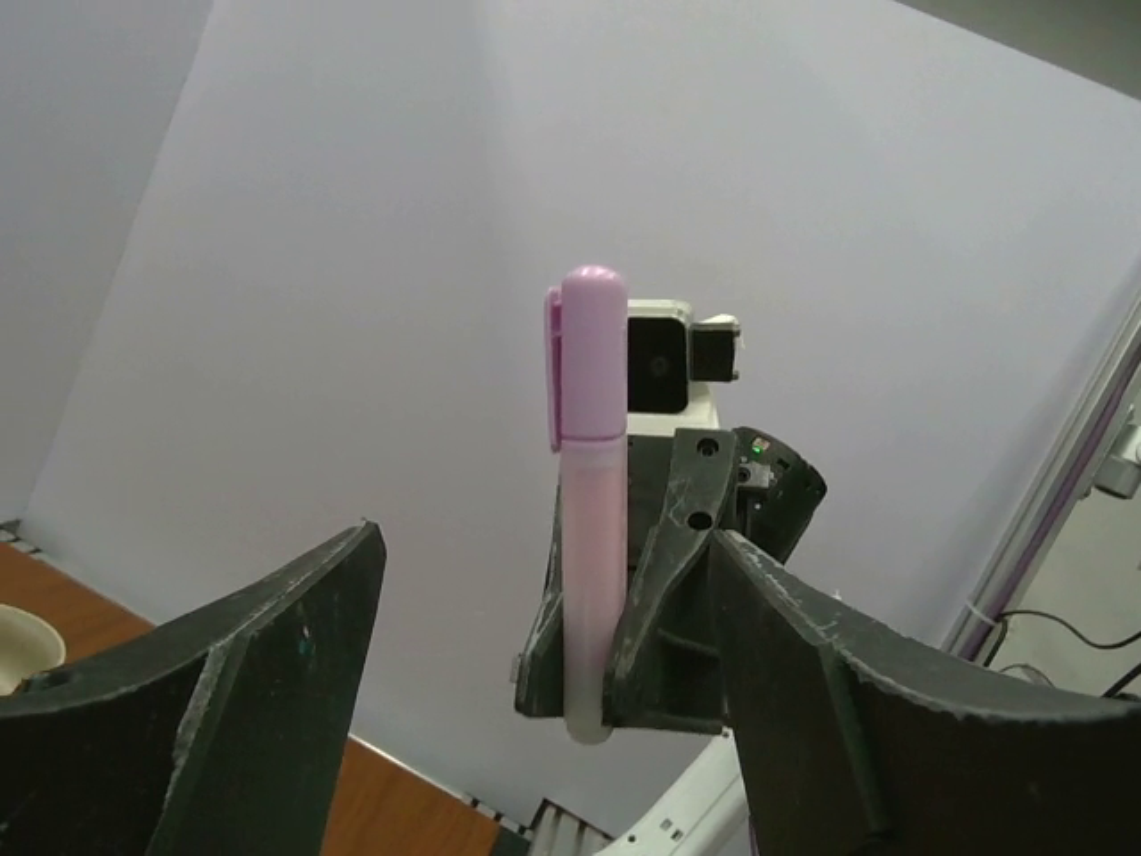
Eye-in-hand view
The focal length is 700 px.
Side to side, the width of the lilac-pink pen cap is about 2 cm.
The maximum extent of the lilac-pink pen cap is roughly 4 cm.
